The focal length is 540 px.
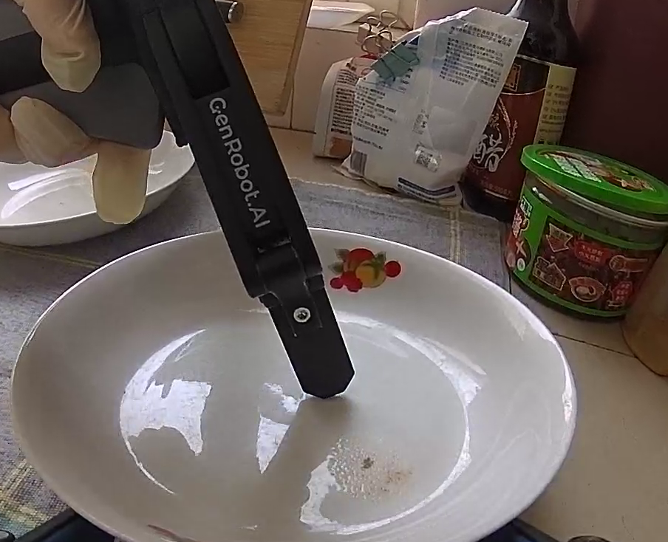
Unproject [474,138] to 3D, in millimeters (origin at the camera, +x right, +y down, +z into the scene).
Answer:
(100, -97, 378)

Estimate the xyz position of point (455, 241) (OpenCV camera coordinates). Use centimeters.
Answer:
(8.3, -2.2, 37.0)

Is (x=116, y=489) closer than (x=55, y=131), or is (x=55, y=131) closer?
(x=116, y=489)

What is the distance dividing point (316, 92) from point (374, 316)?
1.196 feet

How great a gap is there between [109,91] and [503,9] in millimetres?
386

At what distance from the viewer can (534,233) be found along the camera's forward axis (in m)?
0.314

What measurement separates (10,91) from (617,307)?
32.8cm

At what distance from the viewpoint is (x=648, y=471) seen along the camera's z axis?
21.5cm

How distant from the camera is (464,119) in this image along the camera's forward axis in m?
0.375

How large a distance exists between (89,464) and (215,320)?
0.077 m

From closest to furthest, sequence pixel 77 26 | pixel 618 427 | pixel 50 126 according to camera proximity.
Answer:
pixel 77 26 < pixel 50 126 < pixel 618 427

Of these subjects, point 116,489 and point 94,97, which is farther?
point 94,97

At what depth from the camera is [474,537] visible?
0.323ft

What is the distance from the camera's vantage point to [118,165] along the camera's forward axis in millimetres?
187

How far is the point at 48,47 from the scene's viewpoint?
0.146 meters

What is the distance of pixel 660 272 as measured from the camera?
0.910 feet

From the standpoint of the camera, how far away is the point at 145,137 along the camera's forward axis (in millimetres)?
183

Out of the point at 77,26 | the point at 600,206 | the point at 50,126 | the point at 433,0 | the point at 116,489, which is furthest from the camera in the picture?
the point at 433,0

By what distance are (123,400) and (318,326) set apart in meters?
0.064

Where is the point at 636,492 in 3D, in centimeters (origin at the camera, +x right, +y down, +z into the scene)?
(13.7, 9.1, 20.3)

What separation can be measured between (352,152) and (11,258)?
26.8 cm

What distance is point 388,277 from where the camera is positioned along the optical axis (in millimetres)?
217

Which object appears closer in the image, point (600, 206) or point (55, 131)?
point (55, 131)
